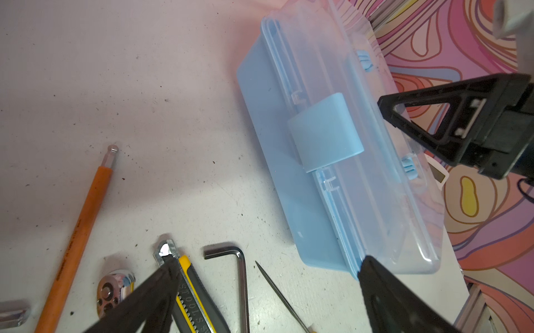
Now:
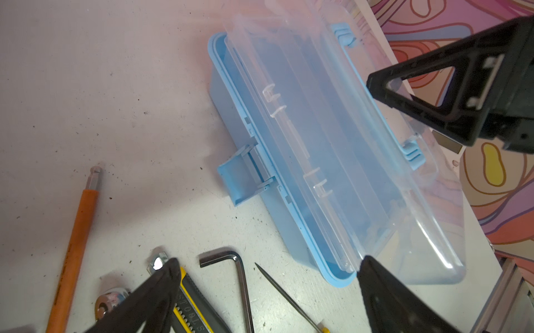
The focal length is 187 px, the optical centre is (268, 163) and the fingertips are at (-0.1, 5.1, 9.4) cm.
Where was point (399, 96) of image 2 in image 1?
[402, 118]
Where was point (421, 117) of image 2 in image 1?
[418, 138]
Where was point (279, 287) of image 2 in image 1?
[275, 288]
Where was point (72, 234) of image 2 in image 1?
[82, 209]
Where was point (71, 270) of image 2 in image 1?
[78, 246]
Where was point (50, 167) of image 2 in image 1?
[66, 139]
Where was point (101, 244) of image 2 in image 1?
[110, 224]
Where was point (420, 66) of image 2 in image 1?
[422, 97]
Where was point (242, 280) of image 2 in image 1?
[242, 277]
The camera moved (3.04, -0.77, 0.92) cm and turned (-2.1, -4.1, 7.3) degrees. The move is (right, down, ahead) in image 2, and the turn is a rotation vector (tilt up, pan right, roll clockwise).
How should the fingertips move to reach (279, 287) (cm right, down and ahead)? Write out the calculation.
In image 1: (275, 288)
Lens distortion: small
With the camera's turn undone = (275, 288) rotated by (2.1, 4.1, -7.3) degrees = (303, 277)
Disparity in x = 303 - 279 = 24 px
Pixels from centre = 303 - 268 = 35 px
Depth = (focal length * move right - pixels from centre * move ahead) / disparity = (187 * 3.04 - 35 * 0.92) / 24 = (568.48 - 32.2) / 24 = 536.28 / 24 = 22.3 cm
Right of the camera: about 1.2 cm
Down from the camera: about 13.9 cm
Offset = (right, down, depth) - fingertips = (1.2, 13.9, 22.3) - (-0.1, 5.1, 9.4) = (1.3, 8.8, 12.9) cm
Between the fingers? no
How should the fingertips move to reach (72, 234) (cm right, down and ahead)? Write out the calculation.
In image 1: (82, 209)
Lens distortion: small
With the camera's turn undone = (82, 209) rotated by (2.1, 4.1, -7.3) degrees = (115, 220)
Disparity in x = 115 - 72 = 43 px
Pixels from centre = 115 - 268 = -153 px
Depth = (focal length * move right - pixels from centre * move ahead) / disparity = (187 * 3.04 - (-153) * 0.92) / 43 = (568.48 - (-140.76)) / 43 = 709.24 / 43 = 16.5 cm
Right of the camera: about -17.4 cm
Down from the camera: about 5.9 cm
Offset = (right, down, depth) - fingertips = (-17.4, 5.9, 16.5) - (-0.1, 5.1, 9.4) = (-17.3, 0.8, 7.1) cm
Between the fingers? no
